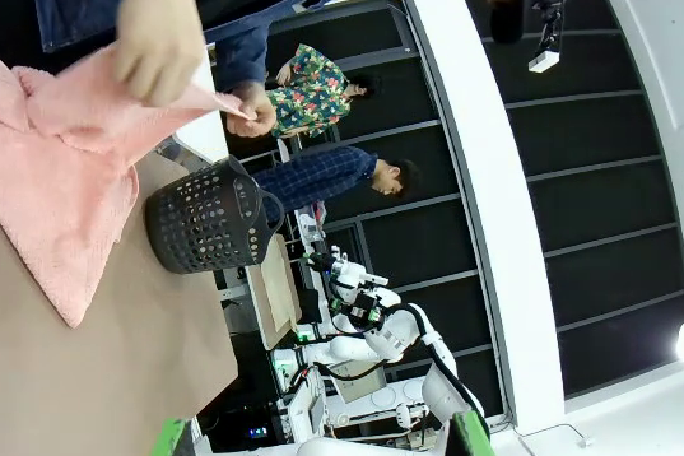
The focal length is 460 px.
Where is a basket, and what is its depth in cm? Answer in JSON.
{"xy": [206, 226], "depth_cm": 85.8}
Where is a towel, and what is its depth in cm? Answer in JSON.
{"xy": [51, 144], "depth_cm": 57.7}
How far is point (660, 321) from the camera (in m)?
4.42
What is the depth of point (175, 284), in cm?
96.9
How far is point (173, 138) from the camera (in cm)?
122.9
